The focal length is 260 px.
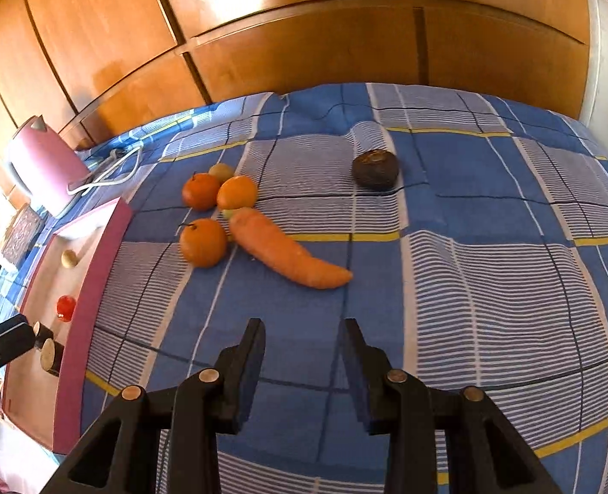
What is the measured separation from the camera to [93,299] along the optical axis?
19.5cm

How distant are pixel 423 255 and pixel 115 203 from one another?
1.130 feet

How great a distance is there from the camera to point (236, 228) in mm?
192

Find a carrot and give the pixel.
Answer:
(286, 251)

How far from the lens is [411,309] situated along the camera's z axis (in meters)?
0.14

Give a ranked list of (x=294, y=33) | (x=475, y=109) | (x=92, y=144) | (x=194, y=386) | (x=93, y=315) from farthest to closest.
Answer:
1. (x=92, y=144)
2. (x=294, y=33)
3. (x=475, y=109)
4. (x=93, y=315)
5. (x=194, y=386)

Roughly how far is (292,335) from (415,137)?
238 millimetres

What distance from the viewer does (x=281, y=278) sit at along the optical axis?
184 millimetres

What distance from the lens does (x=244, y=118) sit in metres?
0.34

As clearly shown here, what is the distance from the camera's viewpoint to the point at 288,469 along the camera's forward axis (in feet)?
0.33

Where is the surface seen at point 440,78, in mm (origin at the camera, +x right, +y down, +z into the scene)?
(229, -284, 331)

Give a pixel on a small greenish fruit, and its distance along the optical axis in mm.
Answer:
[222, 172], 264 mm

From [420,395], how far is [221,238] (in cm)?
17.5

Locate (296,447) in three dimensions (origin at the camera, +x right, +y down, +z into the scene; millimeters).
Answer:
(-4, 106, 110)

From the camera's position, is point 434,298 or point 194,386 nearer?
point 194,386

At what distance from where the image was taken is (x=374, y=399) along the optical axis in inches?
2.66

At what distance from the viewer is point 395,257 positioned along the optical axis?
6.79 inches

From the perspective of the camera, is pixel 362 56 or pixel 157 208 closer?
pixel 157 208

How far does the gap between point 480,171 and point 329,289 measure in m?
0.19

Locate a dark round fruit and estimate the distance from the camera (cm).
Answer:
(375, 169), 20.8 cm
